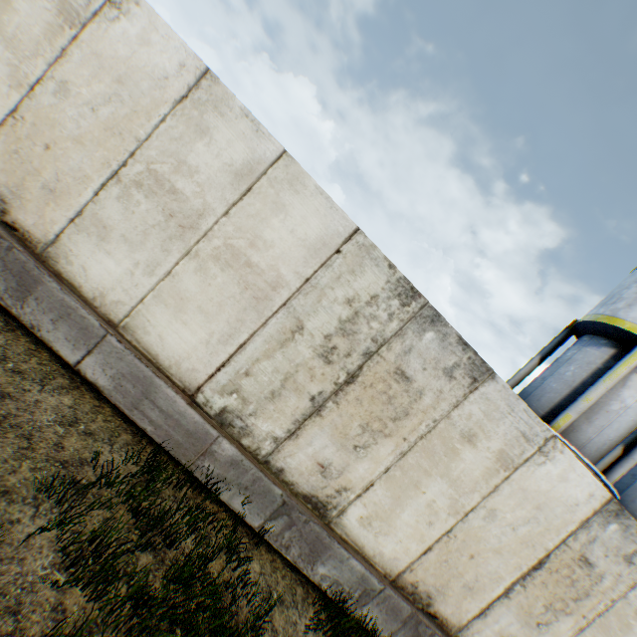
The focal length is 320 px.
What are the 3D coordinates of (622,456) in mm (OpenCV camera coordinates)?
(10390, 4710, 10883)

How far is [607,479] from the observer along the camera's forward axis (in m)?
10.8

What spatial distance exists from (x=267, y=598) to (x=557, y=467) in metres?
4.00

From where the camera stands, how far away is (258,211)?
147 inches

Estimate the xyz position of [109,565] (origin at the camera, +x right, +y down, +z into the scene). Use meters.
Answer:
(-1.65, 1.96, 2.52)

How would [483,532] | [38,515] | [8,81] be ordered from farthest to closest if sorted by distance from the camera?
[483,532] > [8,81] > [38,515]

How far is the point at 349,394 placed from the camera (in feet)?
13.2

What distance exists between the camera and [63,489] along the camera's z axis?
2.80 meters

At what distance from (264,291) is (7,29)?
3.94 meters

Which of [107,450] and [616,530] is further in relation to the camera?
[616,530]

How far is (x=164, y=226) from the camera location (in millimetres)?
3740

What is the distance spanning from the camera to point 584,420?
10.8m

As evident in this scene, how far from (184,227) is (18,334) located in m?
2.40

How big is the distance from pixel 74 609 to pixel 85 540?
0.43 metres

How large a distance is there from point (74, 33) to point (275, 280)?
3.44 metres

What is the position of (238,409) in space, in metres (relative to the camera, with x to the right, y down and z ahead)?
(-1.01, 1.15, 4.01)

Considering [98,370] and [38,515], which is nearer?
[38,515]

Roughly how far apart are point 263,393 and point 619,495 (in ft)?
54.6

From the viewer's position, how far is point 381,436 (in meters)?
4.09

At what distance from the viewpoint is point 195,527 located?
3.43 m

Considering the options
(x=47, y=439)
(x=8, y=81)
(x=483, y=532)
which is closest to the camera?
(x=47, y=439)

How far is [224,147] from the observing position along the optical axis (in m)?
3.65

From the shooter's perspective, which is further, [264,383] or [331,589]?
[331,589]
